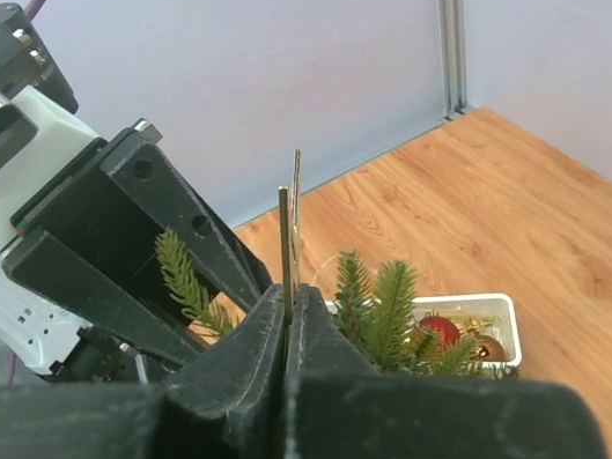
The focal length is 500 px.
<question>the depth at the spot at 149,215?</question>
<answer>Its depth is about 19.7cm.</answer>
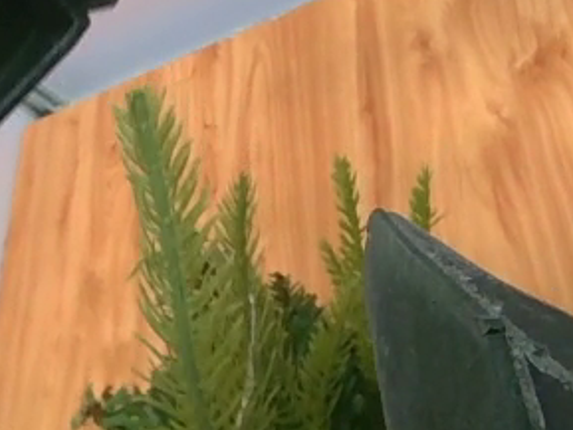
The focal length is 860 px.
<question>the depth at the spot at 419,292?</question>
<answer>Its depth is about 12.3cm.</answer>
